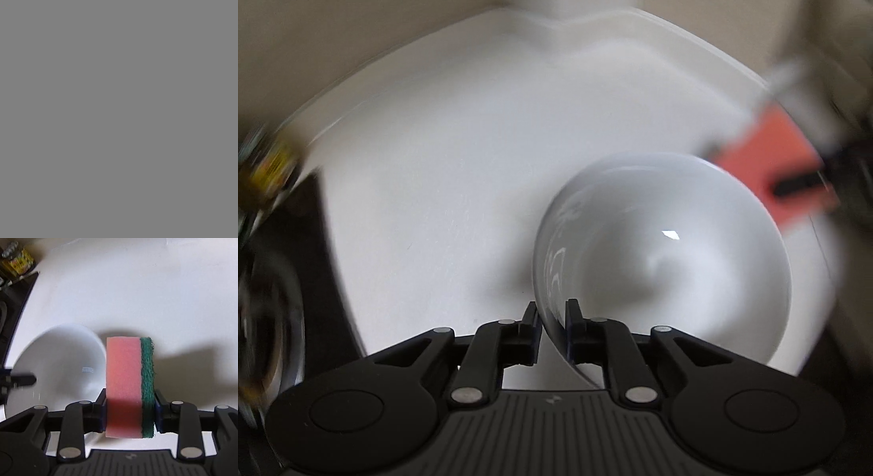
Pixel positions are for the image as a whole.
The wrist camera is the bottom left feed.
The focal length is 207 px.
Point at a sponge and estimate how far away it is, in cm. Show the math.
Location: (130, 386)
Opposite edges: (129, 438), (131, 337)
Span in the image = √((131 − 129)² + (438 − 337)²) = 101 px
Physical span ≈ 6.2 cm
Distance = focal length × physical span / span in the image = 207 × 6.2 / 101 = 12.7 cm
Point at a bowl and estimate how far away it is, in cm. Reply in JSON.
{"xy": [64, 364], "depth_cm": 26.2}
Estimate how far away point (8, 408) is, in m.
0.22
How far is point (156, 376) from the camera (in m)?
0.26
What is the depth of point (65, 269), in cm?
46.9
